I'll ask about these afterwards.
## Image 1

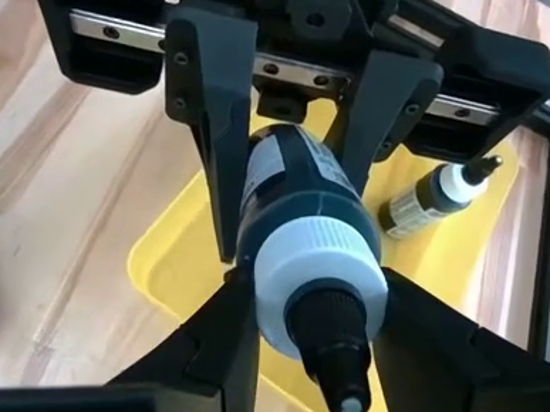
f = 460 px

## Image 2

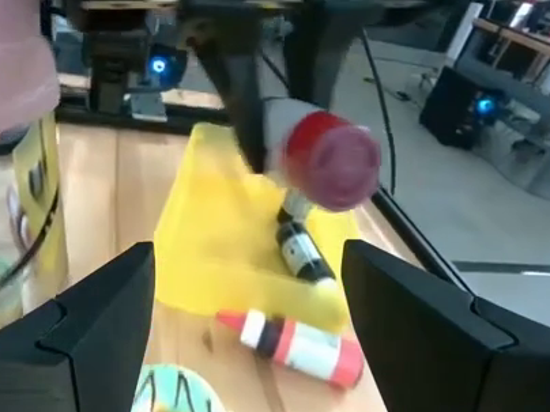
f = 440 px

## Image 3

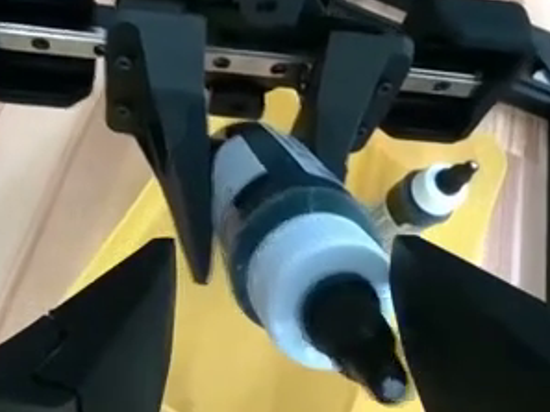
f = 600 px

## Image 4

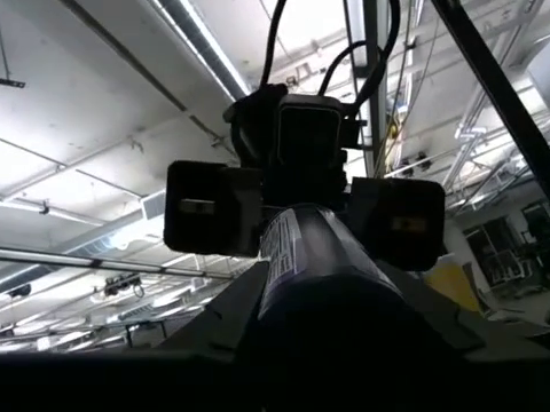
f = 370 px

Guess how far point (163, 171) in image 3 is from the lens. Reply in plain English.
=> Roughly 18.7 cm from the viewpoint.
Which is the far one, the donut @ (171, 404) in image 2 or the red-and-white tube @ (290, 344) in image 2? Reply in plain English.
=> The red-and-white tube sits farther back.
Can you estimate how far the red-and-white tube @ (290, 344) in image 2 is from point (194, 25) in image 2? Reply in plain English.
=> The distance is about 26.0 cm.
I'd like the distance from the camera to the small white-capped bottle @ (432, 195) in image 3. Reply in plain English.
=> Looks like 34.6 cm.
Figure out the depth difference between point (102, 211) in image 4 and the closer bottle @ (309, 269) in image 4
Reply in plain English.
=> It's 410.7 cm farther away.
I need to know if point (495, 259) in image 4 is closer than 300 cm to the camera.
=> No.
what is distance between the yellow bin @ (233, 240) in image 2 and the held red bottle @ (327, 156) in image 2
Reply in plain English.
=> Estimated: 33.1 cm.
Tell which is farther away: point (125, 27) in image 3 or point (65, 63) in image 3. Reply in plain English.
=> I'd go with point (65, 63) in image 3.
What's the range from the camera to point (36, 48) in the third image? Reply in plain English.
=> Approximately 19.5 cm.
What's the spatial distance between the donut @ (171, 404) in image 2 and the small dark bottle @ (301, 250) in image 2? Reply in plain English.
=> ~20.9 cm
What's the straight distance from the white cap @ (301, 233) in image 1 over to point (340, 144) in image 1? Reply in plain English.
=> About 7.8 cm apart.
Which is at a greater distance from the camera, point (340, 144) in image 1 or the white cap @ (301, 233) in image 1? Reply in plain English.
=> Point (340, 144) in image 1 is deeper.
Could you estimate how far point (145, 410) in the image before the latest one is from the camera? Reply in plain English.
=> 8.5 cm, roughly.
